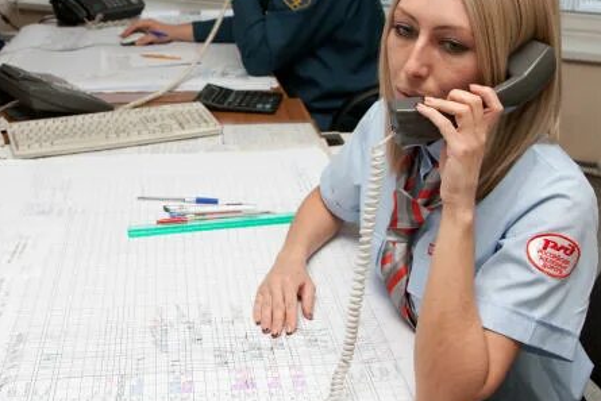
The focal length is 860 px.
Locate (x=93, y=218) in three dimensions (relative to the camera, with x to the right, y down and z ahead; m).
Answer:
(-0.32, 0.03, 1.29)

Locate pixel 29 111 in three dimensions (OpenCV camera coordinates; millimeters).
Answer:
(-599, -196, 1842)

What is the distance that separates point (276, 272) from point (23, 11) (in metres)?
3.20

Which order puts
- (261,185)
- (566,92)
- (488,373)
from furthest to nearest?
(566,92) > (261,185) > (488,373)

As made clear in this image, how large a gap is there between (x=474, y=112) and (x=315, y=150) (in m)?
0.69

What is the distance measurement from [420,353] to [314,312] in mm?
200

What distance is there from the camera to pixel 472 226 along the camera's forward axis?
0.95m

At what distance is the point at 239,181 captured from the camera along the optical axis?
146 centimetres

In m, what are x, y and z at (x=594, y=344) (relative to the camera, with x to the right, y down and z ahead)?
(0.43, 0.21, 1.33)

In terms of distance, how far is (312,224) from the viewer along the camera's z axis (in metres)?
1.22

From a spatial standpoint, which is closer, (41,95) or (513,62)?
(513,62)

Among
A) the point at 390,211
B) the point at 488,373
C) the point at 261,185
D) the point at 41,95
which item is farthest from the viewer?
the point at 41,95

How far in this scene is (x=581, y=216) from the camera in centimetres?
98

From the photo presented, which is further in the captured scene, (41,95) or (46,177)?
(41,95)

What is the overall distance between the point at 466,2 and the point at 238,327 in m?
0.46

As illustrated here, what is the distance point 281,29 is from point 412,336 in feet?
4.52

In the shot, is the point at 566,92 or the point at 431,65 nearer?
the point at 431,65

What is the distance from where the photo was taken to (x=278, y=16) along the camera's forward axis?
2281 mm

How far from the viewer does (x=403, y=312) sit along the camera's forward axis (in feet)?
3.55

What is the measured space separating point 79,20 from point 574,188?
2129mm

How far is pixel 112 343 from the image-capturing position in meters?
0.97

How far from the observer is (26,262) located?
45.0 inches

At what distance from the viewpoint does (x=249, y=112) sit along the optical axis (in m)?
1.91
